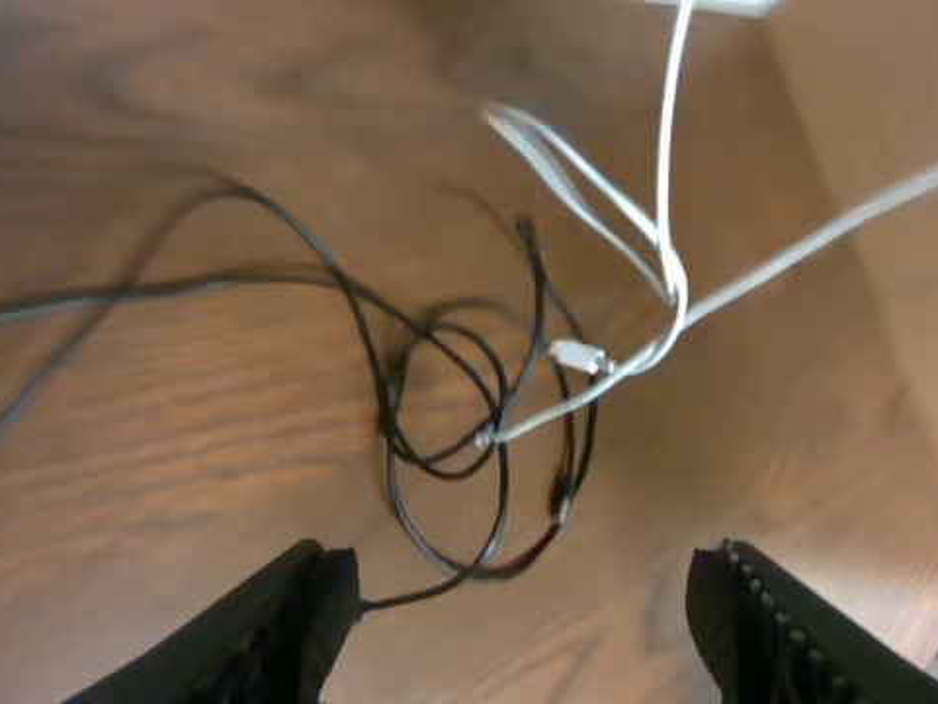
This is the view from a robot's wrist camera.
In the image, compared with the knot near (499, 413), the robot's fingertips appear lower.
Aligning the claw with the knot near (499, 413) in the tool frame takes 18 millimeters to the left and 167 millimeters down.
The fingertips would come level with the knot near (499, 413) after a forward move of 320 millimeters.
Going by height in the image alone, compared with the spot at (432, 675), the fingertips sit higher.
